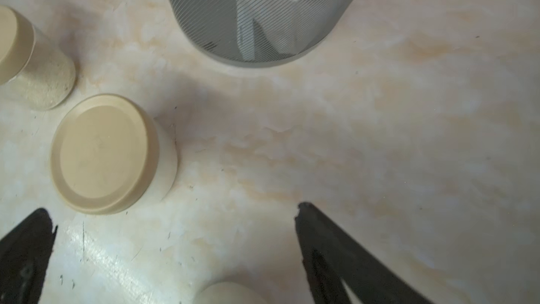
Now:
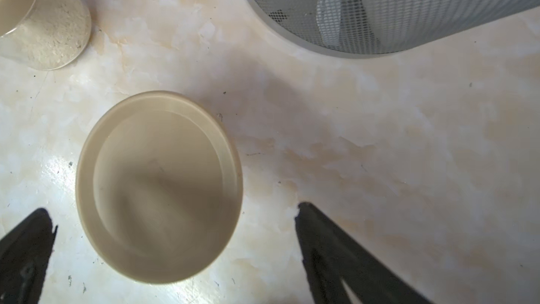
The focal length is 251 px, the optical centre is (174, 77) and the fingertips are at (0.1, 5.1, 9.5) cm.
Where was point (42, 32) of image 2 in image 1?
[38, 81]
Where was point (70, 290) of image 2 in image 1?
[62, 288]
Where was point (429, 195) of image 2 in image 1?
[339, 162]
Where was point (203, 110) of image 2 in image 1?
[130, 104]
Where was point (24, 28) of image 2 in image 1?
[25, 81]
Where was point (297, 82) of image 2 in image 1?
[228, 91]
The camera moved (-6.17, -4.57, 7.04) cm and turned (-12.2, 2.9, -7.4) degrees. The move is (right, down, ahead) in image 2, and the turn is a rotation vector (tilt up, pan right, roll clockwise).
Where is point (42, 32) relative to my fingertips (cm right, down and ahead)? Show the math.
Same point in image 1: (38, 81)
Lens distortion: small, but non-square pixels can throw off triangulation
Estimated depth ≈ 19.1 cm
Right of the camera ≈ -10.0 cm
Down from the camera ≈ -3.2 cm
Offset = (right, down, depth) − fingertips = (-10.0, -3.2, 19.1) − (0.1, 5.1, 9.5) = (-10.1, -8.3, 9.6) cm
Between the fingers? no
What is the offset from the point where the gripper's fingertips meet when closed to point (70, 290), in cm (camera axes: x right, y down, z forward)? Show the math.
Same point in image 1: (62, 288)
Lens distortion: small
With the camera's turn undone = (62, 288) rotated by (12.2, -2.9, 7.4) degrees = (42, 199)
Parallax in y = 199 − 290 = -91 px
Pixels from centre = 199 − 77 = 122 px
Depth = (focal length × move down − pixels from centre × move ahead) / parallax = (251 × (-4.57) − 122 × 7.04) / (-91) = (-1147.07 − 858.88) / (-91) = -2005.95 / (-91) = 22.0 cm
Right of the camera ≈ -9.1 cm
Down from the camera ≈ 17.4 cm
Offset = (right, down, depth) − fingertips = (-9.1, 17.4, 22.0) − (0.1, 5.1, 9.5) = (-9.2, 12.3, 12.5) cm
Between the fingers? no
